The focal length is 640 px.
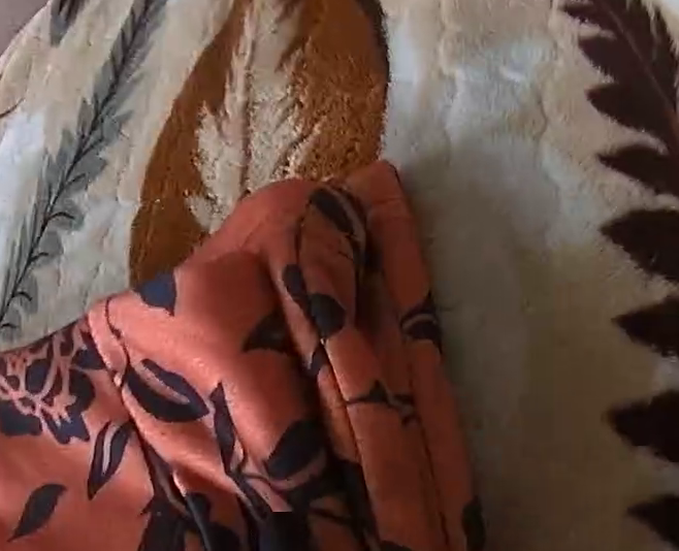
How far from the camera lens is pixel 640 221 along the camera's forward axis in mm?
129

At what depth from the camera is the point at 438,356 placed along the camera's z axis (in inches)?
5.19

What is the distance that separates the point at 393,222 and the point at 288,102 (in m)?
0.076

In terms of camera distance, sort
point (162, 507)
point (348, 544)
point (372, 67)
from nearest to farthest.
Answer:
point (348, 544), point (162, 507), point (372, 67)

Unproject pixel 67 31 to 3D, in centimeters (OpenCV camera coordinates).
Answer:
(-15.8, -15.6, 34.4)

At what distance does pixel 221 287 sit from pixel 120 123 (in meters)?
0.167

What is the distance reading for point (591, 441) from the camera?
0.119 meters

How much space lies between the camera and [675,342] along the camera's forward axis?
0.116 meters

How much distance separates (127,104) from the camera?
0.264 m

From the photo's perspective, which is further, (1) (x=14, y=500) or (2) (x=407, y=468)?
(1) (x=14, y=500)

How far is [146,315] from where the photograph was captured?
5.24 inches

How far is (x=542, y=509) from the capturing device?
11.9cm

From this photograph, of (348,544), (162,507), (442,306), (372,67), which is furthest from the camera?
(372,67)

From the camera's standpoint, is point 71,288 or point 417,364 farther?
point 71,288

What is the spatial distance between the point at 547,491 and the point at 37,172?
0.933 ft

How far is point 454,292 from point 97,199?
170mm

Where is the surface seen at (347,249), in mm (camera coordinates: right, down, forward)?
(2, -6, 138)

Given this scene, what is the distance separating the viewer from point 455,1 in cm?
17.5

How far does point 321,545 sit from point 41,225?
236mm

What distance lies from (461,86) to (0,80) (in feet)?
1.152

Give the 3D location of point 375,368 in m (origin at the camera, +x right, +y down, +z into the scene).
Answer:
(0.007, 0.018, 0.120)

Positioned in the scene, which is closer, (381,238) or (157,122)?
(381,238)

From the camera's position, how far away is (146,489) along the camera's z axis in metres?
0.135
